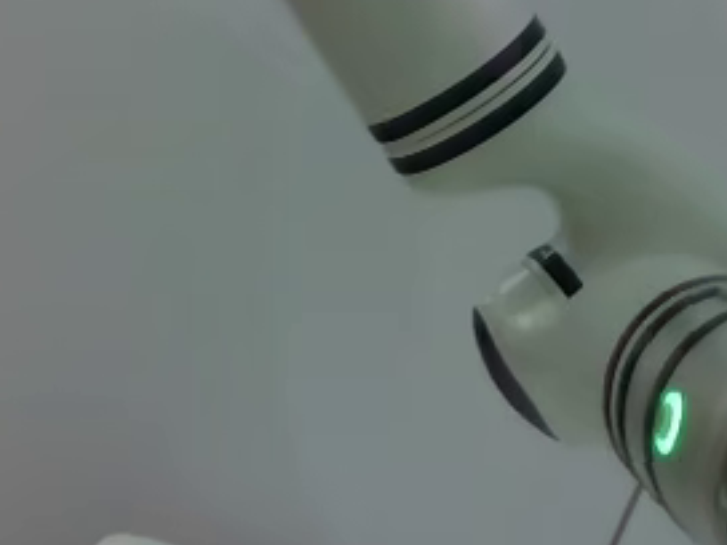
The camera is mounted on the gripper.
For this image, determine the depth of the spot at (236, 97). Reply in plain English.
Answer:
Somewhere near 0.714 metres.
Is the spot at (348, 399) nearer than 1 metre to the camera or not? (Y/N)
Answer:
Y.
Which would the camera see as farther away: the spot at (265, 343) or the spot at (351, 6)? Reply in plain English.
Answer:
the spot at (265, 343)
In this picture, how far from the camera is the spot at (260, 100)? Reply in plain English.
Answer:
Around 0.713 metres.
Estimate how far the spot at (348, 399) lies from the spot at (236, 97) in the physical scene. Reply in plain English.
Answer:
Just about 0.142 metres.
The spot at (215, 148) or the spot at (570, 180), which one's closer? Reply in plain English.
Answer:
That's the spot at (570, 180).
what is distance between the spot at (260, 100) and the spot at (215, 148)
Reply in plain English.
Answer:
Straight line: 0.029 metres.
